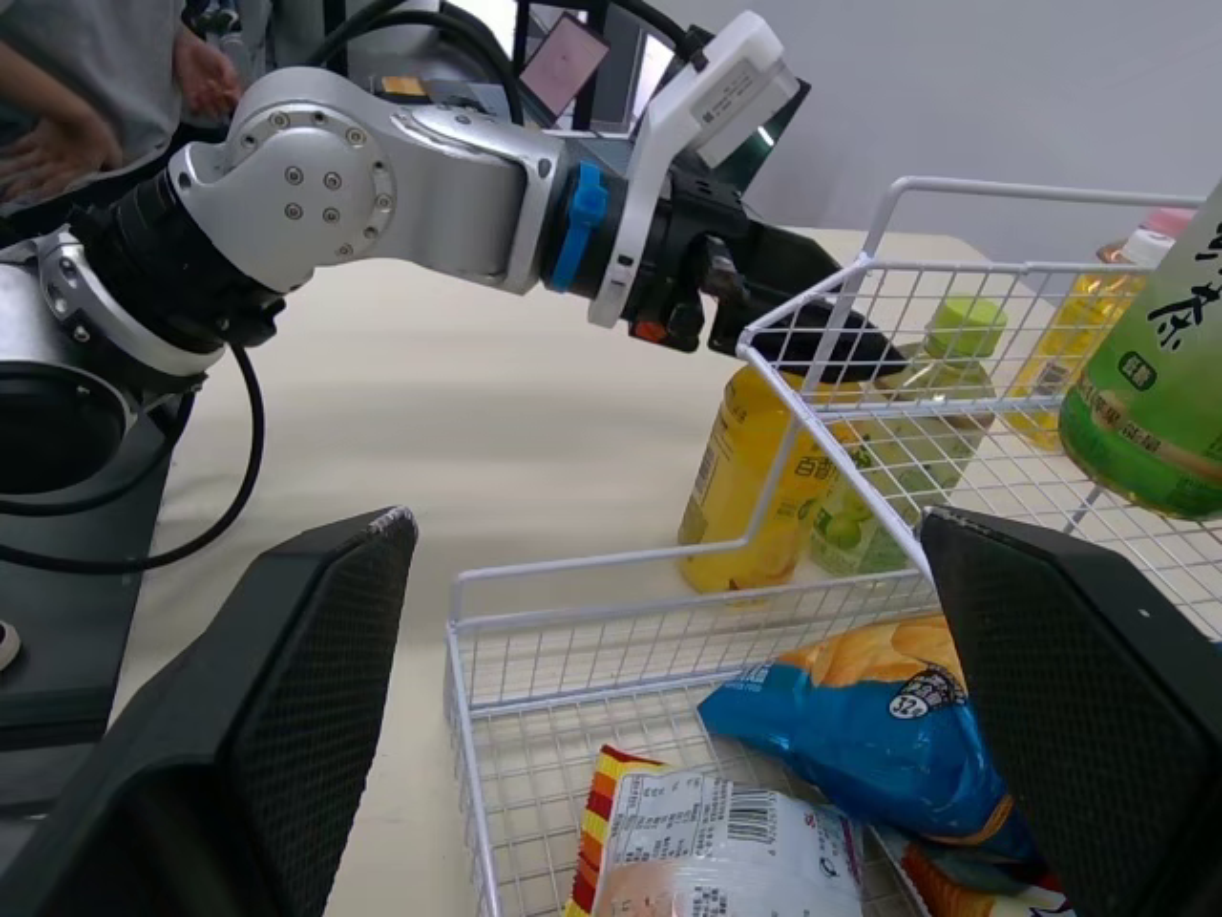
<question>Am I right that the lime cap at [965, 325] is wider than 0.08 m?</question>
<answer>no</answer>
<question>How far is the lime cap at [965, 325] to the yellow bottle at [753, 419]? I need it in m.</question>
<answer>0.105 m</answer>
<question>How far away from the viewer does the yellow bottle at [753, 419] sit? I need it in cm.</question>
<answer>30.7 cm</answer>
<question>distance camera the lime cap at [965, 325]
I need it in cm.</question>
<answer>32.1 cm</answer>
